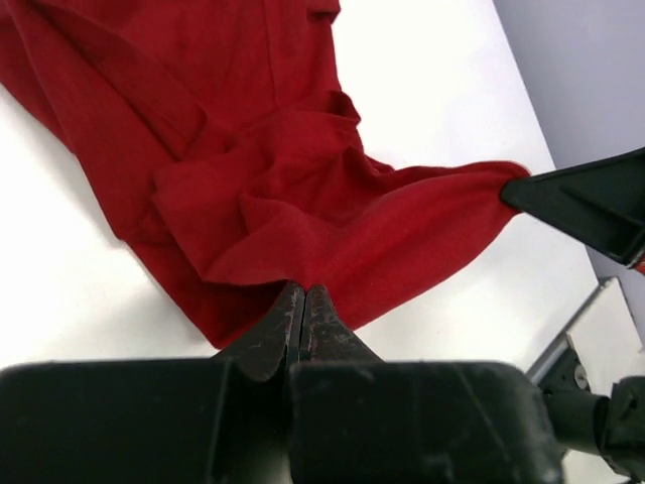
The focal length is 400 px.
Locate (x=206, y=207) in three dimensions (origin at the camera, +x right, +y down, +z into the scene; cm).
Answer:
(-7.8, -2.6, 25.7)

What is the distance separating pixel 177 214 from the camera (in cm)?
24.6

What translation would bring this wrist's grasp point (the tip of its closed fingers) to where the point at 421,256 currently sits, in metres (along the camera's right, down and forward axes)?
(0.059, -0.011, 0.067)

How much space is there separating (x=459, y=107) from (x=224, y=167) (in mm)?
325

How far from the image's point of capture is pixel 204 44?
284mm

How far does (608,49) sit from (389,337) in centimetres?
50.3

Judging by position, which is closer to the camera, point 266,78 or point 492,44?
point 266,78

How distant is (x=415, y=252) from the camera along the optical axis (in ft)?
0.704

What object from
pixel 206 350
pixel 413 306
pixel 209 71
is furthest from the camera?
pixel 413 306

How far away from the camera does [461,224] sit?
0.779 ft

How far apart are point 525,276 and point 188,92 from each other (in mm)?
431

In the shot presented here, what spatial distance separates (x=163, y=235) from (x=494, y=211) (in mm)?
213

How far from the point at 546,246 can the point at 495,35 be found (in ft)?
0.994

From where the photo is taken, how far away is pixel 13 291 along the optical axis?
213 mm

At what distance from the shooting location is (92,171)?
9.02 inches

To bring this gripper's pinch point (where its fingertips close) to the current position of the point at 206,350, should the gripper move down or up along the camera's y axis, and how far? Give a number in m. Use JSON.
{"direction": "down", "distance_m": 0.053}

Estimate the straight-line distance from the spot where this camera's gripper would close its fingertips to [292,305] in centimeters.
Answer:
3.4

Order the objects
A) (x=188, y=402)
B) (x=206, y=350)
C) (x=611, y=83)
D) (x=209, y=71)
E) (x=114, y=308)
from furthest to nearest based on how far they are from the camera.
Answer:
(x=611, y=83) → (x=209, y=71) → (x=206, y=350) → (x=114, y=308) → (x=188, y=402)

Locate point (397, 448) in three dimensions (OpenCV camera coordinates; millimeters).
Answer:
(6, 15, 30)

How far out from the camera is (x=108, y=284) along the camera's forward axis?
0.238 meters

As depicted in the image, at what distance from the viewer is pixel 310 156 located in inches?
11.72

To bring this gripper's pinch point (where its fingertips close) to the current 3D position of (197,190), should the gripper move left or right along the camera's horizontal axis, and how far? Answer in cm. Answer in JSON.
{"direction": "left", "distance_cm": 7.8}

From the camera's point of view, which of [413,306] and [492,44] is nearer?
[413,306]

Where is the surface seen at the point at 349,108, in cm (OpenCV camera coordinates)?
(2.0, -11.8, 33.3)

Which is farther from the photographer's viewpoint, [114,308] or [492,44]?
[492,44]

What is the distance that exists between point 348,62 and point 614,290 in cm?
54.4

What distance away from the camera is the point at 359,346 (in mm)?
87
